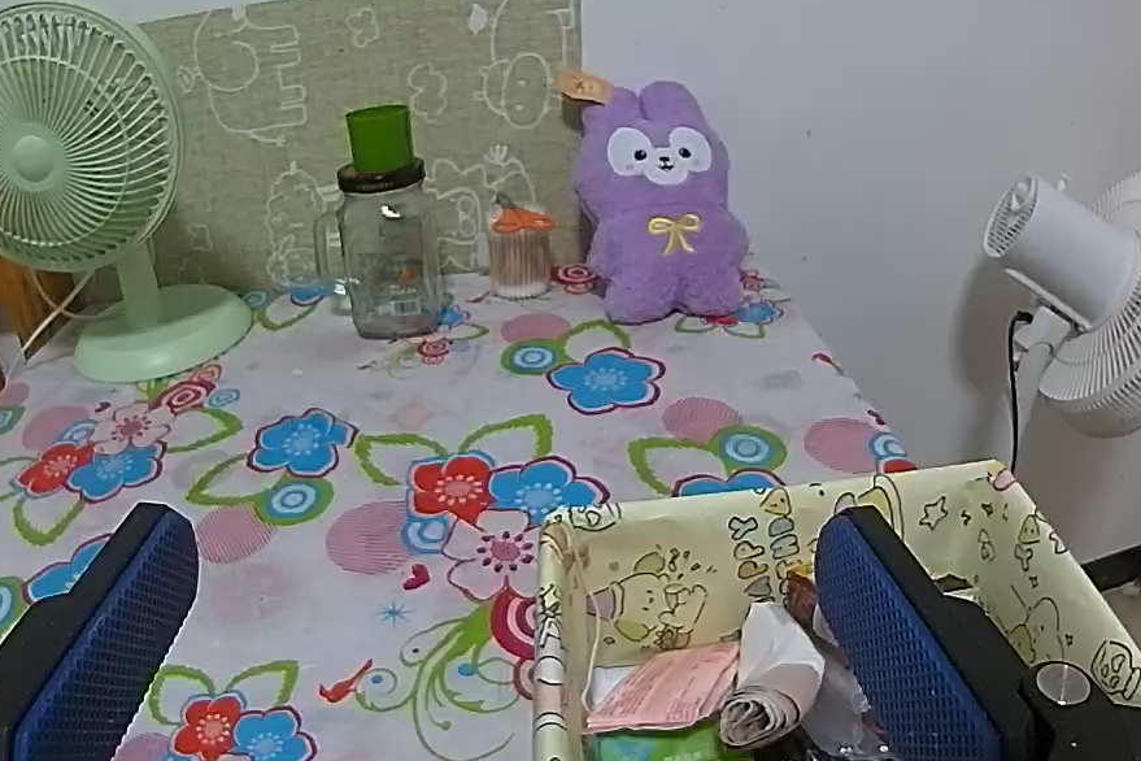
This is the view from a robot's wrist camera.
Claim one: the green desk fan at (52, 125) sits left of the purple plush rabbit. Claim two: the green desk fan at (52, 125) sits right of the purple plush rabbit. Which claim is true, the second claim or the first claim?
The first claim.
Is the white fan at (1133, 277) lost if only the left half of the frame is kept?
Yes.
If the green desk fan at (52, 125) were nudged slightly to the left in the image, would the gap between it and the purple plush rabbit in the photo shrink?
No.
